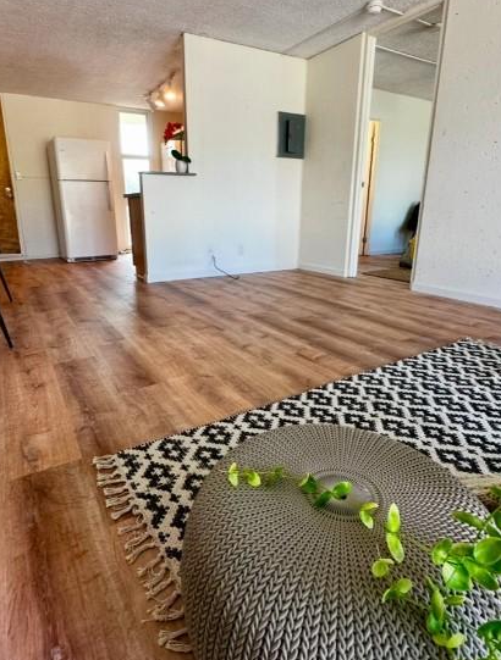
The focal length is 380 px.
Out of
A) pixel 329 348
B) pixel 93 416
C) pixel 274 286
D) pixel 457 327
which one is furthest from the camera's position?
pixel 274 286

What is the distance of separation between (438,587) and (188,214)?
11.8 ft

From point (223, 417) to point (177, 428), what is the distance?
0.16 metres

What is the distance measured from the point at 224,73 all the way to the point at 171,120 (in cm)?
253

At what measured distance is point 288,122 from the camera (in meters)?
3.87

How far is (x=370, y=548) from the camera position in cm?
50

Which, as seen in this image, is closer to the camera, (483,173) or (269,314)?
(483,173)

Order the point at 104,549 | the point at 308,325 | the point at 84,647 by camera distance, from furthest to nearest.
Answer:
1. the point at 308,325
2. the point at 104,549
3. the point at 84,647

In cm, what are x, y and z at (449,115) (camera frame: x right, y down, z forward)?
(39, -43, 77)

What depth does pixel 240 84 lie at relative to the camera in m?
3.55

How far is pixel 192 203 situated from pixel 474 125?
3.19 metres

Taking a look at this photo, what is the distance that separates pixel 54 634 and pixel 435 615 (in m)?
0.62

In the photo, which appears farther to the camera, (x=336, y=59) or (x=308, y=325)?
(x=336, y=59)

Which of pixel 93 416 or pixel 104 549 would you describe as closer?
pixel 104 549

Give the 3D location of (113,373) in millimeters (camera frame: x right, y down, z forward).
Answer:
(-614, 190, 1658)

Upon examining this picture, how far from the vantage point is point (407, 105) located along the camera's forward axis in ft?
5.46

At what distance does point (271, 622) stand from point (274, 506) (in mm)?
142

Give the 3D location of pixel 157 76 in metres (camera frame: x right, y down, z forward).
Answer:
(-1.07, -2.88, 4.14)

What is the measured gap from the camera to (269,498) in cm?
59

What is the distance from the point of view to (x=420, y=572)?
1.54 ft

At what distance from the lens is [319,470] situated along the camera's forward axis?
64 centimetres

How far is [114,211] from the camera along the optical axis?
5.35 m

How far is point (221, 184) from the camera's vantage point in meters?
3.72
